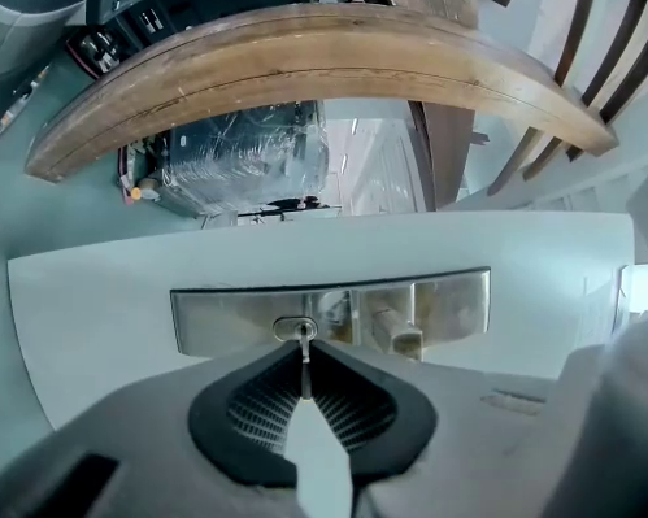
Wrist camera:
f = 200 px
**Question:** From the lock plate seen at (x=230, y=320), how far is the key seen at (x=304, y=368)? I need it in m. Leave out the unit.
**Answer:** 0.090

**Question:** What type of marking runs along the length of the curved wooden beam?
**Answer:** A thin dark line

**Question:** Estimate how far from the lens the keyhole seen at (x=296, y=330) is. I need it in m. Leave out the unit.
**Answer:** 0.154

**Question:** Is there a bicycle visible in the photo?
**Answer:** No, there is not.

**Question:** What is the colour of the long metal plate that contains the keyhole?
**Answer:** The long metal plate is silver.

